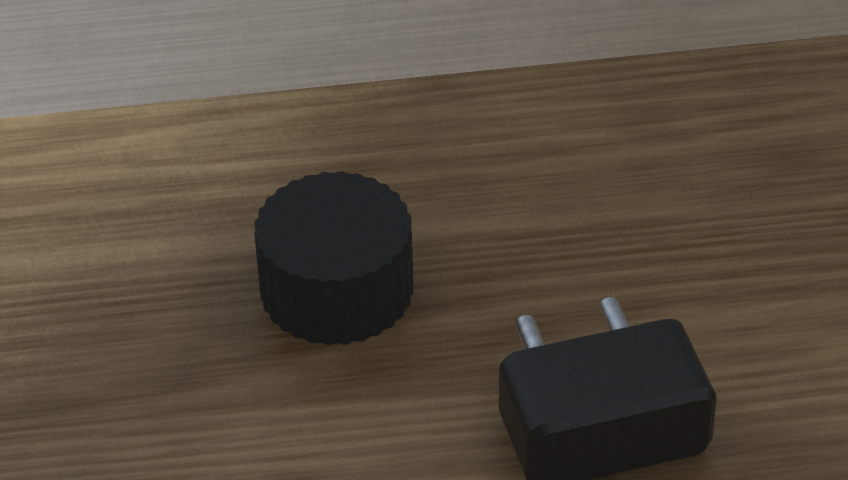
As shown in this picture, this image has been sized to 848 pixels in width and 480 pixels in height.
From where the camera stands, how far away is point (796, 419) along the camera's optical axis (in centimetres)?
50.5

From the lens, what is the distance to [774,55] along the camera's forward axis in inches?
23.20

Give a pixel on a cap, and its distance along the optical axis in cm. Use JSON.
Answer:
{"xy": [334, 257], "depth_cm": 51.4}

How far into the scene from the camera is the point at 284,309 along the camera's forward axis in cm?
52.1

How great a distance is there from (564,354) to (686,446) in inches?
1.26

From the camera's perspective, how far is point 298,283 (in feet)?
1.68

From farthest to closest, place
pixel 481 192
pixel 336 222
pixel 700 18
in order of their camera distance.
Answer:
pixel 700 18 > pixel 481 192 > pixel 336 222

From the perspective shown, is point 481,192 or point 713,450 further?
point 481,192

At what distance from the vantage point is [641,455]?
0.49 meters

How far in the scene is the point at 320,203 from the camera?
0.53 metres

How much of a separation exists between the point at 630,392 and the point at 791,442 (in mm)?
41

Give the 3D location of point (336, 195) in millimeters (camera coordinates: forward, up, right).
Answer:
(527, 10, -19)

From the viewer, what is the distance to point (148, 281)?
538 millimetres

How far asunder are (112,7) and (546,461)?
21.1cm

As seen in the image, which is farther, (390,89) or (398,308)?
(390,89)

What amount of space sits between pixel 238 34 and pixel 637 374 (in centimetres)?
20.0

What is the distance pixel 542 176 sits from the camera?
22.04 inches

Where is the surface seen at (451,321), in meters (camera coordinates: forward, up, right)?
(0.527, -0.018, 0.006)
